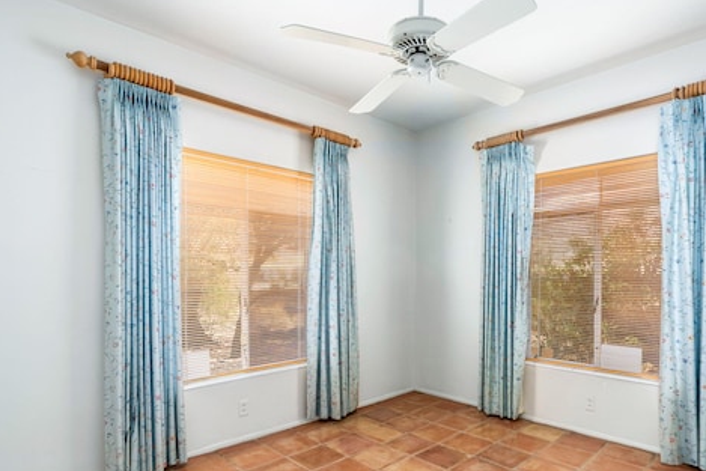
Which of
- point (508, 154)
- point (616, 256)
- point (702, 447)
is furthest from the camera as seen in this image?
point (508, 154)

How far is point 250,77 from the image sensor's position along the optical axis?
3402mm

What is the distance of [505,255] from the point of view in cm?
347

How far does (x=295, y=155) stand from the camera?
361 centimetres

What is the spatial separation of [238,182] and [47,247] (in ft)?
4.19

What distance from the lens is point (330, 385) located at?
3494 millimetres

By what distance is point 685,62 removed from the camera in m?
2.69

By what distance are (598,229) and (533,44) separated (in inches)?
58.3

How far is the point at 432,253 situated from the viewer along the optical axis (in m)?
4.34

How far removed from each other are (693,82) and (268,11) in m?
2.84

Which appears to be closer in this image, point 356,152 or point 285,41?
point 285,41

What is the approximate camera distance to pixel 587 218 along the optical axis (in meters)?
3.15

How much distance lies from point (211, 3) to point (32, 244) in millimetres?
1717

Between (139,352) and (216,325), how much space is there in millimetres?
580

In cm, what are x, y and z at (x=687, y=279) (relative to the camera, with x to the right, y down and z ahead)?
(222, 29, 246)

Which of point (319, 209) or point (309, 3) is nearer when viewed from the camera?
point (309, 3)

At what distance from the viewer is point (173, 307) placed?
2778 mm

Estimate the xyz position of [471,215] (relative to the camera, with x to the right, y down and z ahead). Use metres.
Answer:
(1.21, -0.19, 3.98)

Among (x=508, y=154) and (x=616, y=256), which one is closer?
(x=616, y=256)

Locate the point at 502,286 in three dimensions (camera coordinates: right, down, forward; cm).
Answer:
(134, 46, 345)

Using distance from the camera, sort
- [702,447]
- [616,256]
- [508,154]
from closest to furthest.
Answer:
[702,447] → [616,256] → [508,154]

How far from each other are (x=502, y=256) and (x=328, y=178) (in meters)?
1.69

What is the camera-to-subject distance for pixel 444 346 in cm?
411
